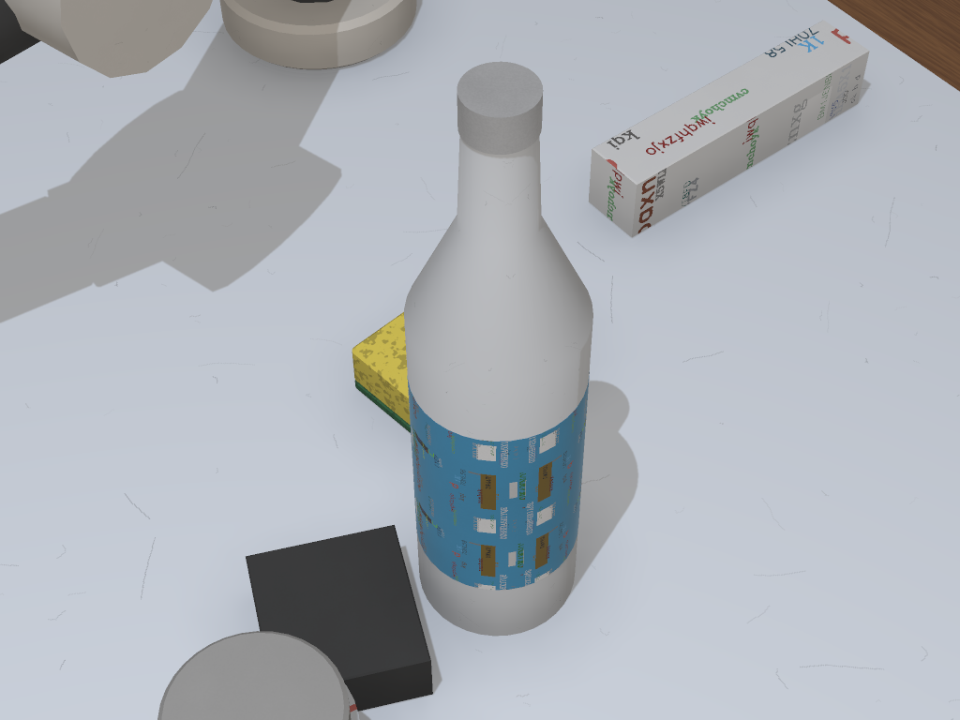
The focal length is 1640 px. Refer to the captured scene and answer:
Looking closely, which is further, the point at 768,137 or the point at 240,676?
the point at 768,137

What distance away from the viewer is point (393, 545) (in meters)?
0.769

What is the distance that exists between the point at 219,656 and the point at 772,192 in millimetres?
471

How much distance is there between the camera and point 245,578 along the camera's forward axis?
79.5 cm

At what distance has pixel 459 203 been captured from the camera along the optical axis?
0.605 m

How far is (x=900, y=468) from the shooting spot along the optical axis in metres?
0.837

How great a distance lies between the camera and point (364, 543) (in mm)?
770

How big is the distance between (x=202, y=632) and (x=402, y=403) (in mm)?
154

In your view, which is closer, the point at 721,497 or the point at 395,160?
the point at 721,497

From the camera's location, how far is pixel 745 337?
89.5cm

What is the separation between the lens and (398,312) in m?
0.908

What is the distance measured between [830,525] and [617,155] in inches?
9.76

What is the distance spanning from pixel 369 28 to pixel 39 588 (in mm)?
422

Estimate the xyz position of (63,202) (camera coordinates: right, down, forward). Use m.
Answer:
(-0.246, -0.093, 0.966)

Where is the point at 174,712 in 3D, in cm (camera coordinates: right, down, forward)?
(-11.9, 13.8, 64.1)

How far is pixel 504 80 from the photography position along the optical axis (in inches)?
22.56

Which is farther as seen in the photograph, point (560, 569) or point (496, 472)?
point (560, 569)
